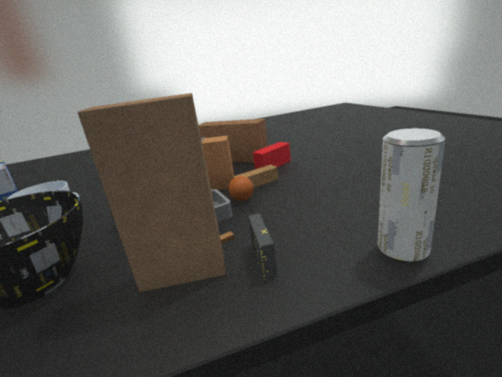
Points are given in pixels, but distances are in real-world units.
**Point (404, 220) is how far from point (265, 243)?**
141 mm

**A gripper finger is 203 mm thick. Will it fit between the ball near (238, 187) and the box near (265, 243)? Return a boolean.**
false

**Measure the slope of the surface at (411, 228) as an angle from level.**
90°

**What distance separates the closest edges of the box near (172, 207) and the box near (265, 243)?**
38 mm

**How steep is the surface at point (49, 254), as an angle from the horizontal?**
71°

